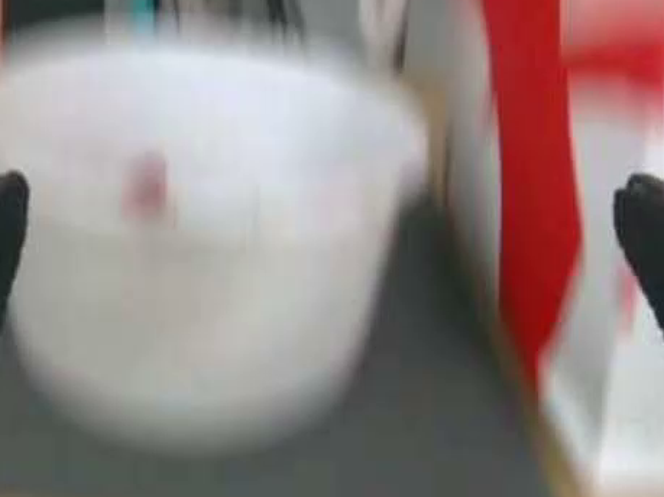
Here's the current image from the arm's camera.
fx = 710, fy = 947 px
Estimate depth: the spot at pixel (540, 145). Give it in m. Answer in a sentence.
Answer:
From where the picture was taken, the spot at pixel (540, 145) is about 0.333m away.
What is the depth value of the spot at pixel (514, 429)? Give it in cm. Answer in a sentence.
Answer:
The estimated depth of the spot at pixel (514, 429) from the camera is 37.0cm.
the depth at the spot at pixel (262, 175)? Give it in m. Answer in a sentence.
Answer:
Measured from the camera, the spot at pixel (262, 175) is 0.456m away.
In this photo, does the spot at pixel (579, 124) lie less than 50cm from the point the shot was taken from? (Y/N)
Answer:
Y
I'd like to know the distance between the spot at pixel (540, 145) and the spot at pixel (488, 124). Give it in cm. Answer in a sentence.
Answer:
The real-world distance between the spot at pixel (540, 145) and the spot at pixel (488, 124) is approximately 4.2cm.
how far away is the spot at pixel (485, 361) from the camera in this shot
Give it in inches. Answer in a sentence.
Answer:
The spot at pixel (485, 361) lies at roughly 16.3in from the camera.
